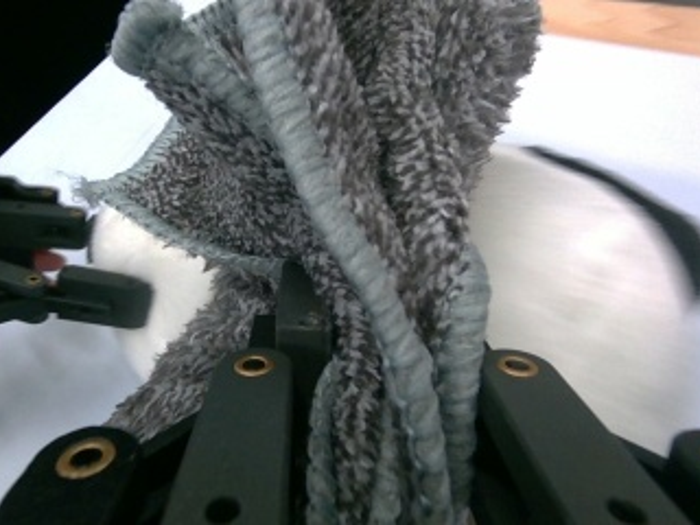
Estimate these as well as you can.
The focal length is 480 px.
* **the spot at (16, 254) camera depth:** 21.8 centimeters
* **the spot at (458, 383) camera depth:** 7.3 centimeters
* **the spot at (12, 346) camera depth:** 31.2 centimeters
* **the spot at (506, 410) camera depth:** 6.6 centimeters
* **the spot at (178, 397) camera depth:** 10.8 centimeters
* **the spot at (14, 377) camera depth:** 29.8 centimeters
